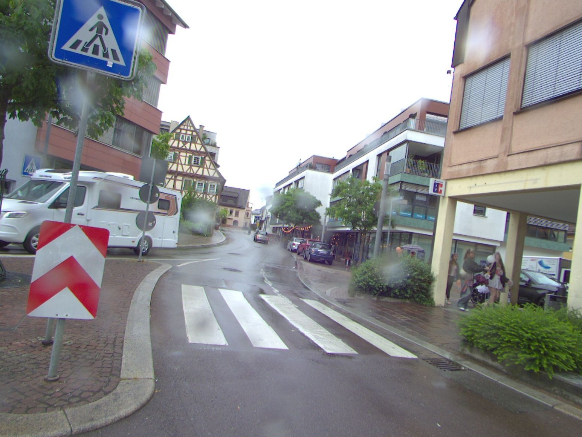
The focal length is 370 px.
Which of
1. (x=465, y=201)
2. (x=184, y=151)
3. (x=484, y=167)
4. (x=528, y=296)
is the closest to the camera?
(x=484, y=167)

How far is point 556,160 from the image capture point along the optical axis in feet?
25.3

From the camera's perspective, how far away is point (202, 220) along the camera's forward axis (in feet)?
139

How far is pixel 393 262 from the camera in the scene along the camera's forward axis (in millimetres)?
10889

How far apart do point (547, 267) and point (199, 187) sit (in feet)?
125

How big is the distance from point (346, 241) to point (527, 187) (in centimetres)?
3441

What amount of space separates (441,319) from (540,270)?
26.2 feet

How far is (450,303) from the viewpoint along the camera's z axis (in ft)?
38.8

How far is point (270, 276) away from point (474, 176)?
24.8ft

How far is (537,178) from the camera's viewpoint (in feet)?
26.6

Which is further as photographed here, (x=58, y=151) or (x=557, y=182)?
(x=58, y=151)

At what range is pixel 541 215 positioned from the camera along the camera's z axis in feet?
38.1

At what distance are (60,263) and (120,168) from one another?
1175 cm

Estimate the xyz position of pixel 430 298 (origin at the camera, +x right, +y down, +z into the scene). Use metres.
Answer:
(3.98, 2.21, 10.61)

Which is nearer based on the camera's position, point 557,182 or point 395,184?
point 557,182

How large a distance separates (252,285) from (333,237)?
42.7m

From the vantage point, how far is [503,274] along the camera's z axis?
1056 cm

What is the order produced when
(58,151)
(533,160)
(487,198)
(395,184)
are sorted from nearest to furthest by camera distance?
(533,160), (487,198), (58,151), (395,184)

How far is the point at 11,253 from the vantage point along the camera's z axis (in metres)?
10.3

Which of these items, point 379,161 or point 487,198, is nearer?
point 487,198

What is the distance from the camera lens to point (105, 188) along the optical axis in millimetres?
12191

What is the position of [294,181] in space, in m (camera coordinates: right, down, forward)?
(0.43, -5.08, 52.84)

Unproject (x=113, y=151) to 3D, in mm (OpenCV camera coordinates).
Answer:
(-9009, -3272, 18937)
